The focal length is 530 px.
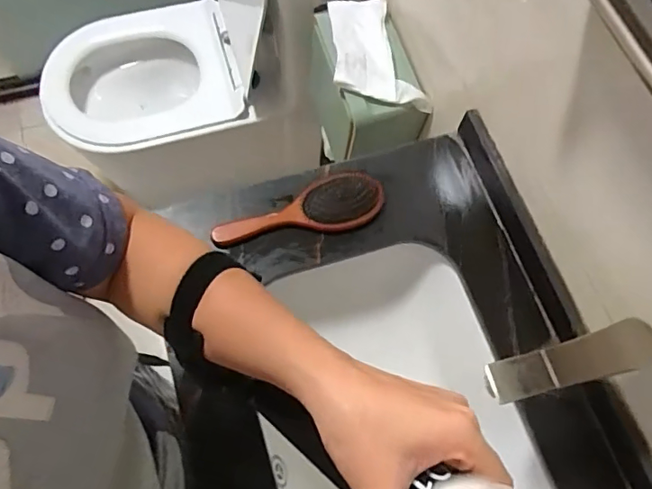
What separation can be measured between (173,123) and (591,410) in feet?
3.388

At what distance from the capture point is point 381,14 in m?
0.900

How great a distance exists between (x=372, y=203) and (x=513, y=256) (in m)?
0.205

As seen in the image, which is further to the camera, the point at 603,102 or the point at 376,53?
the point at 376,53

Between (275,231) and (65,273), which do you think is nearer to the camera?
(65,273)

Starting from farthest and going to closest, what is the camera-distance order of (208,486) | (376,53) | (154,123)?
(154,123) > (376,53) > (208,486)

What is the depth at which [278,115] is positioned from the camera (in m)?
1.275

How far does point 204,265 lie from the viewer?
1.199 feet

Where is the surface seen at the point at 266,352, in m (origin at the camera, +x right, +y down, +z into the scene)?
(-0.036, 0.066, 0.320)

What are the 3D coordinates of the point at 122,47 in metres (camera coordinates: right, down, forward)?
(-0.494, -0.479, 1.288)

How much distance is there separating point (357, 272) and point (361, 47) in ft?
1.322

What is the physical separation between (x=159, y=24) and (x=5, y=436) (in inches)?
48.81

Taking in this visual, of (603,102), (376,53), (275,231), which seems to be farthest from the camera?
(376,53)

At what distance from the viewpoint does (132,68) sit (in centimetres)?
133.4

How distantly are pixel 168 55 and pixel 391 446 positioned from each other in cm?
128.4

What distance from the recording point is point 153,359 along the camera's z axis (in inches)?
25.37

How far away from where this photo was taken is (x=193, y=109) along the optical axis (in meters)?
1.241

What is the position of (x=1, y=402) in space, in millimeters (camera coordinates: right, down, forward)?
(-169, 82, 274)

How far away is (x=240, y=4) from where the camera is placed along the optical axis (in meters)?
1.312

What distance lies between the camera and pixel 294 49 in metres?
1.022

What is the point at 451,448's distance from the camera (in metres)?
0.282

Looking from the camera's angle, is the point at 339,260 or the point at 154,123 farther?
the point at 154,123

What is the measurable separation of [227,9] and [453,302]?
100.6 cm
